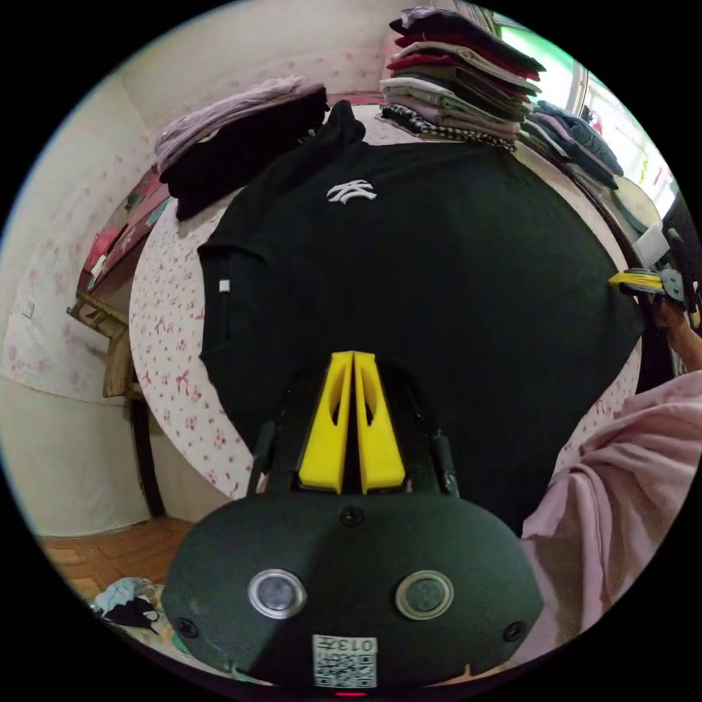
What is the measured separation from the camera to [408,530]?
0.137 ft

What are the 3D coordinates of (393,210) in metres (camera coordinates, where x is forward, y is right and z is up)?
(0.223, 0.049, 0.186)

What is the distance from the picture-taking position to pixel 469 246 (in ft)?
0.66

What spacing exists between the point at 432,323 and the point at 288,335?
13.7 centimetres

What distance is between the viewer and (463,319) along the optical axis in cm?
17.9

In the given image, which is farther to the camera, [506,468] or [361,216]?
[361,216]

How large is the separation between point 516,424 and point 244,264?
34.6 centimetres

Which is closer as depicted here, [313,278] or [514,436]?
[514,436]

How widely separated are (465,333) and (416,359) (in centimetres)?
5.5

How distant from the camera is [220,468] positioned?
0.542 ft

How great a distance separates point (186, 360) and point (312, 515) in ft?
0.82

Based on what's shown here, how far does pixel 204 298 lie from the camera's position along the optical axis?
0.700 ft

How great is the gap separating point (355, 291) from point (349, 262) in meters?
0.04

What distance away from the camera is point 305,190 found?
0.25 meters

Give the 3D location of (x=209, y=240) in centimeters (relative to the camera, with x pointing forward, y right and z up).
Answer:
(21.9, -20.4, 16.2)

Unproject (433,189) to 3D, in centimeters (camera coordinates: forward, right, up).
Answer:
(23.2, 11.5, 24.4)

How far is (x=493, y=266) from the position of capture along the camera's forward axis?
0.19 m

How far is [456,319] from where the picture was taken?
18.0cm

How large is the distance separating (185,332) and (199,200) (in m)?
0.29

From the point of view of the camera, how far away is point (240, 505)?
45 millimetres

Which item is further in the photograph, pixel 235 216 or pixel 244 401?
pixel 235 216
